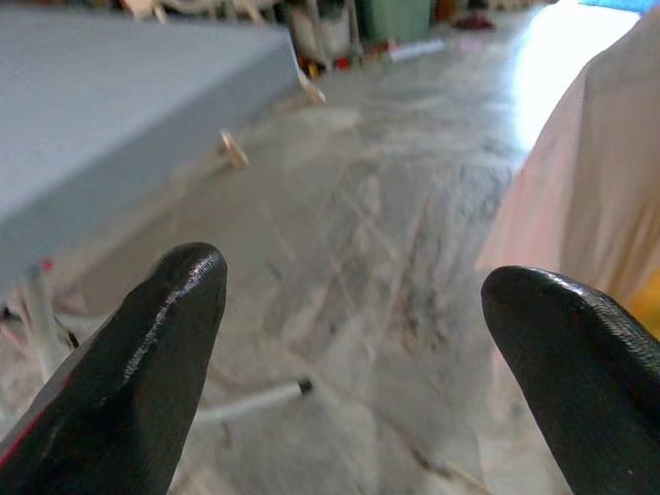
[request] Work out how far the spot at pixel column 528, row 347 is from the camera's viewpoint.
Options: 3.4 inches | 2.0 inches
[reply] 3.4 inches
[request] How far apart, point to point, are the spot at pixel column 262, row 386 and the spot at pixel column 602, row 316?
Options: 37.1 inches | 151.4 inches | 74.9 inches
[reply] 37.1 inches
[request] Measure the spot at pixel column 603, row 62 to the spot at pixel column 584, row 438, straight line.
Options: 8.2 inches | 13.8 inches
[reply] 13.8 inches
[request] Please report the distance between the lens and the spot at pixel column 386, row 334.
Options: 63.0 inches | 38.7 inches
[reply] 38.7 inches
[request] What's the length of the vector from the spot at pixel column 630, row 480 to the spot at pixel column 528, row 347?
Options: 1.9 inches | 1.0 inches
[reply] 1.0 inches
